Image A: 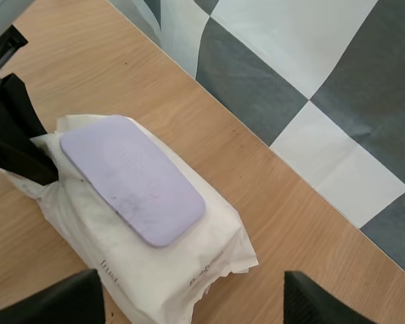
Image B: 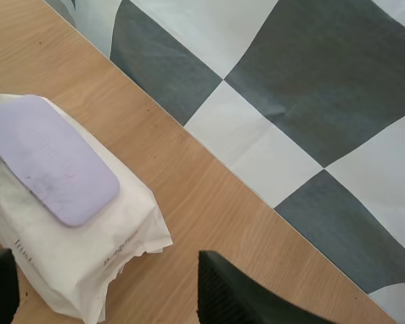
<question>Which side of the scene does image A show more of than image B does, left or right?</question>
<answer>Left</answer>
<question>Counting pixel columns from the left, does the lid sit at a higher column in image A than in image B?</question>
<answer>Yes</answer>
